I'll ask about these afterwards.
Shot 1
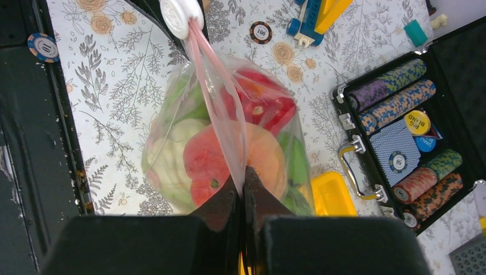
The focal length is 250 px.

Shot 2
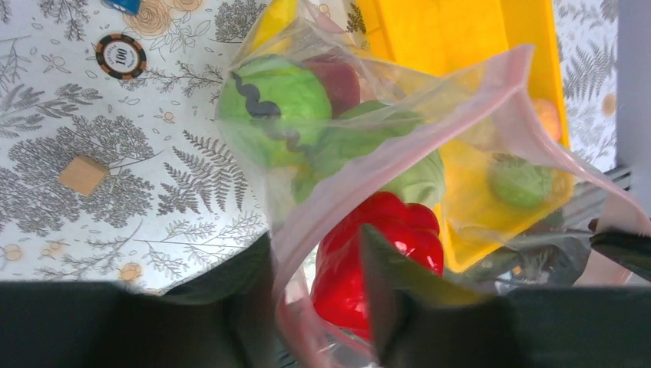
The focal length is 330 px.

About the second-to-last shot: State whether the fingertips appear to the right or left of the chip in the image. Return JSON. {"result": "right"}
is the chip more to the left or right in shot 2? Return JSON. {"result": "left"}
